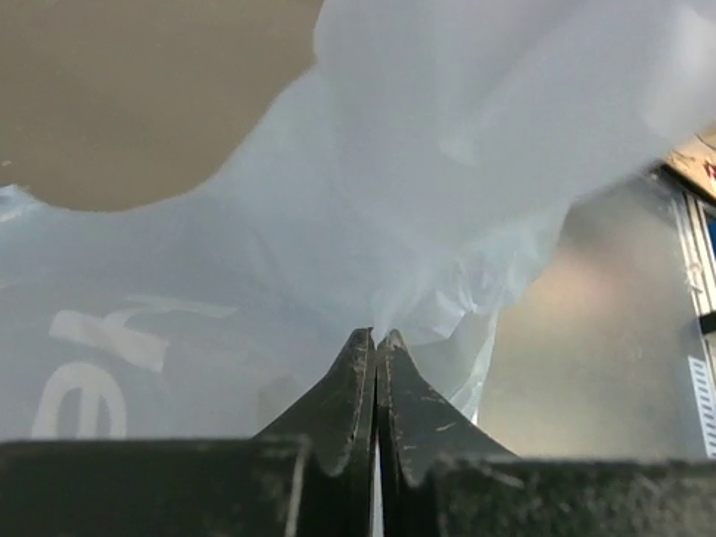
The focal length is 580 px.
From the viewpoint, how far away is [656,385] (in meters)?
0.647

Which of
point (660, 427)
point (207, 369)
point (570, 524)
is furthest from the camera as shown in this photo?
point (660, 427)

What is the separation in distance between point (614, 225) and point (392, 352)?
707mm

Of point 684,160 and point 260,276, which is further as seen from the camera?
point 684,160

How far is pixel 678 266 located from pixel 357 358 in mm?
805

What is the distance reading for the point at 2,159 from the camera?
1.251ft

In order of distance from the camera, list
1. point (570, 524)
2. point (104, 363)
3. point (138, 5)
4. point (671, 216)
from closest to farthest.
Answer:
1. point (570, 524)
2. point (104, 363)
3. point (138, 5)
4. point (671, 216)

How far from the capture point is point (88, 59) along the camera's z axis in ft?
1.466

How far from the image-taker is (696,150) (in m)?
0.881

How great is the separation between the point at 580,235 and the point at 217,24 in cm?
47.1

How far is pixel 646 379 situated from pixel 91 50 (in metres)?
0.642

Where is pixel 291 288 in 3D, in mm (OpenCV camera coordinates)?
(-50, 15, 435)

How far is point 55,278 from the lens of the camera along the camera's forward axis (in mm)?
370

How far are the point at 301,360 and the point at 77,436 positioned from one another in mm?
156

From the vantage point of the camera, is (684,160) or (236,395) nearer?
(236,395)

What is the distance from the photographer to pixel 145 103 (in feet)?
1.498

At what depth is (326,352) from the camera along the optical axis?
0.440 m

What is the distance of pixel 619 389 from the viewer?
0.610 meters

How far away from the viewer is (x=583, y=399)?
57.2cm

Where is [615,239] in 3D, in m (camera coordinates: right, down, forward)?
(0.334, -0.037, 0.732)

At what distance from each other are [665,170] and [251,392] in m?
0.743

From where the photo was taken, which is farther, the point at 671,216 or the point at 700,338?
the point at 671,216

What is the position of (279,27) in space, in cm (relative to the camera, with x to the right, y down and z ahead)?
(-7.9, -24.2, 57.5)
